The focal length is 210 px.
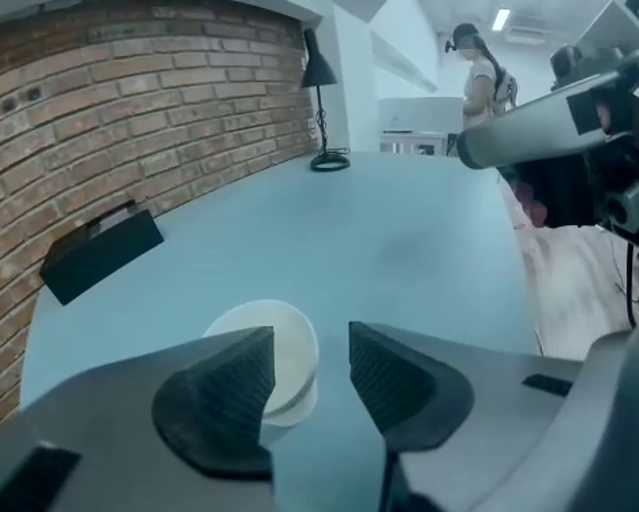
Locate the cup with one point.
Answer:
(276, 348)

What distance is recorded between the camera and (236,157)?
26.43 inches

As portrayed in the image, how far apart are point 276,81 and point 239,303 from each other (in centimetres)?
90.9

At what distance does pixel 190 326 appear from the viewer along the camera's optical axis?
0.22m

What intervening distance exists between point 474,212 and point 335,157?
0.54 m

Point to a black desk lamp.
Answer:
[320,98]

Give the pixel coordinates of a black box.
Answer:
(98, 253)

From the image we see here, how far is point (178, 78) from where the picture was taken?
39.8cm

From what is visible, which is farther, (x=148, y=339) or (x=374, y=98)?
(x=374, y=98)

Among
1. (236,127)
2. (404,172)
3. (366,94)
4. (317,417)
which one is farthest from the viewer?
(366,94)

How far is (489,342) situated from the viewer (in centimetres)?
16.6

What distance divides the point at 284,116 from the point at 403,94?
2198 millimetres

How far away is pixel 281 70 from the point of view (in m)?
0.68

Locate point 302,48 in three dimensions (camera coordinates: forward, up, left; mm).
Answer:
(704, 1002, 74)

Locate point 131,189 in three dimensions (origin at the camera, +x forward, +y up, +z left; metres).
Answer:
(0.426, 0.168, 0.520)

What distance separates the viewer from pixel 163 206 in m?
0.52

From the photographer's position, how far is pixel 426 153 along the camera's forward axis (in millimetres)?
1295

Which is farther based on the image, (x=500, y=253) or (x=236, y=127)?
(x=236, y=127)

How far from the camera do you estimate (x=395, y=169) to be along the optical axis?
0.60 meters

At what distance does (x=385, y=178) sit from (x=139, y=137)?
27.89 inches
